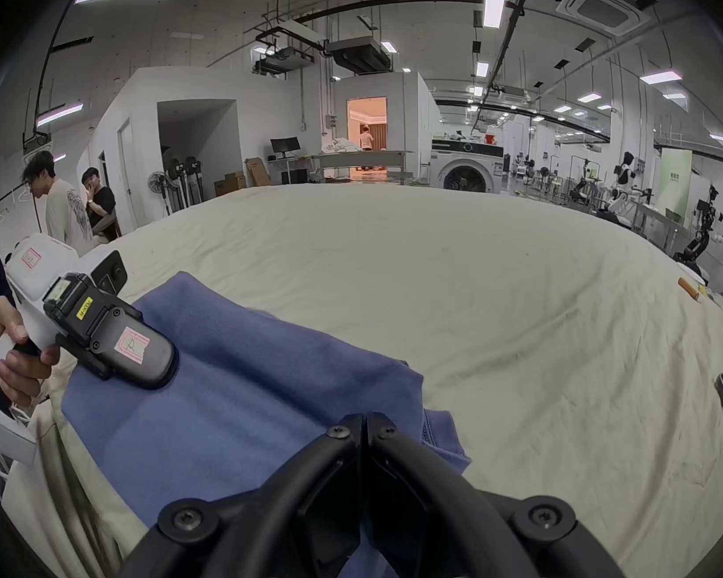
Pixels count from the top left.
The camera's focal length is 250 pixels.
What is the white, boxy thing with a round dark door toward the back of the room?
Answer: It looks like a front-loading washing machine.
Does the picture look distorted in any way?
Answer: Yes, it has a strong fisheye look, with straight lines bending and dark corners.
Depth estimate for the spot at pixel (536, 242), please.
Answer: 37.3 cm
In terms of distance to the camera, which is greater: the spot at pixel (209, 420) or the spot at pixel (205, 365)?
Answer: the spot at pixel (205, 365)
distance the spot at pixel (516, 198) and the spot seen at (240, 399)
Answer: 101.5 cm
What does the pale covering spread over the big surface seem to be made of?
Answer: It seems to be made of woven fabric, with soft wrinkles running across it.
